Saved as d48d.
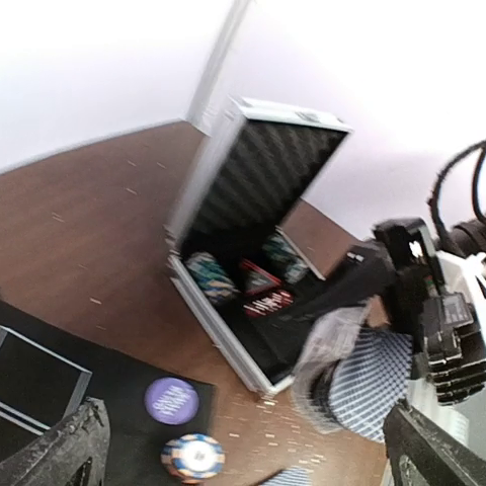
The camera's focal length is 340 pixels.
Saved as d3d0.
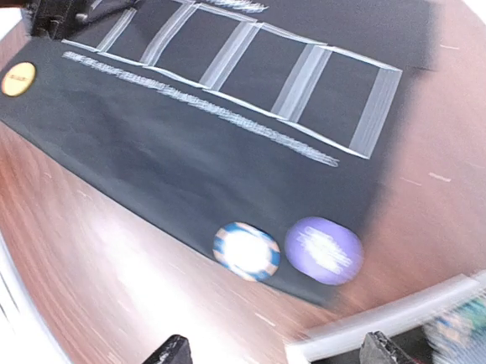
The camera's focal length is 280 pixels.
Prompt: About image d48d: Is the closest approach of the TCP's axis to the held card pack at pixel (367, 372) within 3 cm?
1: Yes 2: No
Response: 2: No

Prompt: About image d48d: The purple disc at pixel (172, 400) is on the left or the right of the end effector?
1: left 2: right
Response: 1: left

